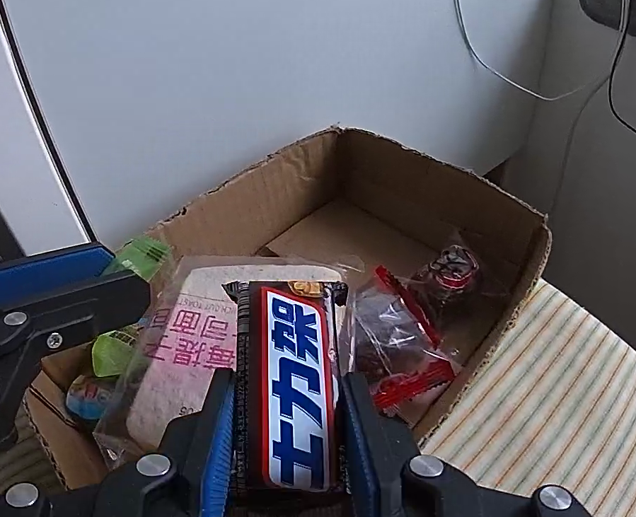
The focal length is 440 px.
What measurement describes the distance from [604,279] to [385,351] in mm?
579

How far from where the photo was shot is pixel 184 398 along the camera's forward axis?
138 mm

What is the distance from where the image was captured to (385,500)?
0.07 metres

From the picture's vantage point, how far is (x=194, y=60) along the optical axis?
0.22m

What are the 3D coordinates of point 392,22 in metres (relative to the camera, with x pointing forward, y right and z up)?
(0.309, 0.063, 0.189)

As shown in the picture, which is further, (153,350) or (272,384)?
(153,350)

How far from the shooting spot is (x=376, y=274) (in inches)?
9.35

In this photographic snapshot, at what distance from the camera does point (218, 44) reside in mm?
229

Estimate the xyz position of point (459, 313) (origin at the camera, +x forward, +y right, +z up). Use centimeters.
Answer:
(24.5, 8.3, -3.2)

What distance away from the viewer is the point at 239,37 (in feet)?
0.77

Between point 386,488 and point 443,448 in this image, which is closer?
point 386,488

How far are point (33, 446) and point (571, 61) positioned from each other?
705 millimetres

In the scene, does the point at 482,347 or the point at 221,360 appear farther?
the point at 482,347

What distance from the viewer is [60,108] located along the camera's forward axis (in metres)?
0.19

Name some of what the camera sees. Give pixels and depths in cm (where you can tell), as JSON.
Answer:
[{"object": "striped cloth", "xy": [600, 428], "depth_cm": 19.4}, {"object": "cardboard box", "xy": [508, 223], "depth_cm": 24.1}, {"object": "small dark wrapped sweet", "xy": [455, 262], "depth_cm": 23.0}, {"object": "chocolate bar", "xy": [292, 392], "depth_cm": 10.3}, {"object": "small colourful packet", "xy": [90, 396], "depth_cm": 19.1}, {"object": "clear-wrapped toast pack", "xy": [175, 364]}]

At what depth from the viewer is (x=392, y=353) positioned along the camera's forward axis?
0.665 feet

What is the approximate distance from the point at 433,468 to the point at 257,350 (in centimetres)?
5.3

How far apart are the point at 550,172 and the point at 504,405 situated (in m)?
0.51
